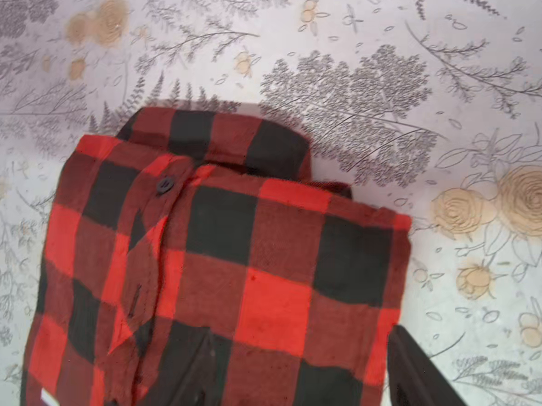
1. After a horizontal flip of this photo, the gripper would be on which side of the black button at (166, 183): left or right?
Left
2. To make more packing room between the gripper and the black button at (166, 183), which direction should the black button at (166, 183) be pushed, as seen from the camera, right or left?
Left
